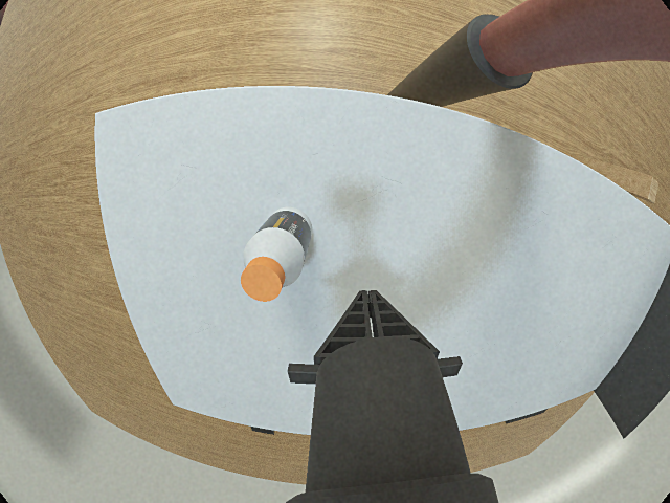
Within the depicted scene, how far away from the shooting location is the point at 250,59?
2.745 ft

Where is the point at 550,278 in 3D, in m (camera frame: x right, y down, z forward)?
(0.331, 0.041, 0.296)

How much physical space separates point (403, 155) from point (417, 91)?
23.0 centimetres

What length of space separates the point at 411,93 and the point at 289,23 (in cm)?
83.8

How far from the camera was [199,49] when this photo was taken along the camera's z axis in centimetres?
79.7

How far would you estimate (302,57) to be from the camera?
84.0 cm

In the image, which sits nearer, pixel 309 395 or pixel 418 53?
pixel 309 395

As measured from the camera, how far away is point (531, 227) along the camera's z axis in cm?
26.6

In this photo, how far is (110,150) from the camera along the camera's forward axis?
23.0 cm

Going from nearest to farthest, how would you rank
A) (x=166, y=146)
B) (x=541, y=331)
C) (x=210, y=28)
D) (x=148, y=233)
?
1. (x=166, y=146)
2. (x=148, y=233)
3. (x=541, y=331)
4. (x=210, y=28)

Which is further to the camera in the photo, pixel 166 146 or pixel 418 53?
pixel 418 53

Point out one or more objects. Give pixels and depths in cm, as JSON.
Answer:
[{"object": "bottle", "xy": [275, 254], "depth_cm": 18.3}]

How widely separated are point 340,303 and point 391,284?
66 mm

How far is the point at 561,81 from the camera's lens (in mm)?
762

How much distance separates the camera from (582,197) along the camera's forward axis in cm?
24.2

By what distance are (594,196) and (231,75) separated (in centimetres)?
124.5

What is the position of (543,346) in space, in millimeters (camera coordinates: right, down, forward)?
(407, 185, 359)

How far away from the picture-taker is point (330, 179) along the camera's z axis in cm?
25.2
